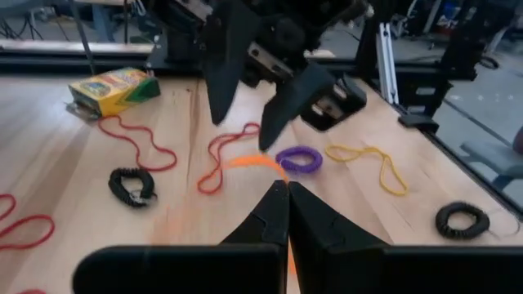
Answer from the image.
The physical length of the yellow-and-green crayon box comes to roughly 12.9 cm.
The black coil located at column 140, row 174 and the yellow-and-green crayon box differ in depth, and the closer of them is the black coil.
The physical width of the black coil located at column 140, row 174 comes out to 4.1 cm.
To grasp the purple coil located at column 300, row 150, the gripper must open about 5.4 cm.
